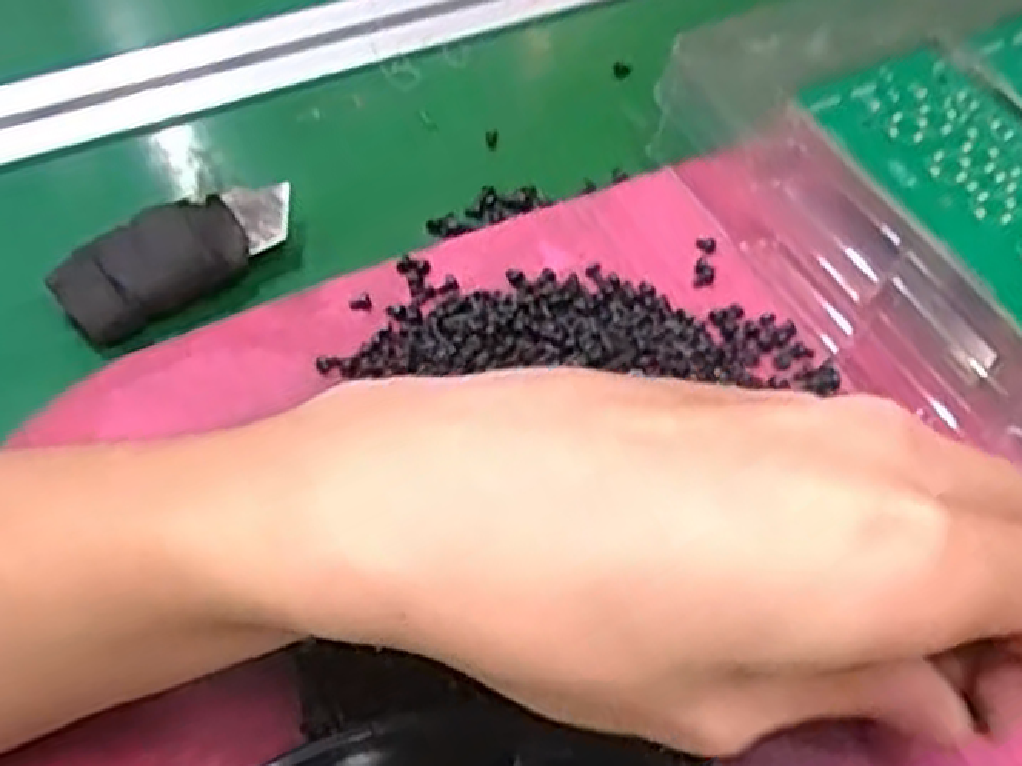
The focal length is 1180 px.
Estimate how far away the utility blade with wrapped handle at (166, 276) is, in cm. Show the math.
Edge pixels: (63, 313), (290, 190)
True size ~ 7.8 cm
Size in pixels = sqrt((290 - 63)**2 + (313 - 190)**2) = 258 px
Depth = focal length * true size / size in pixels = 1180 * 7.8 / 258 = 35.7 cm
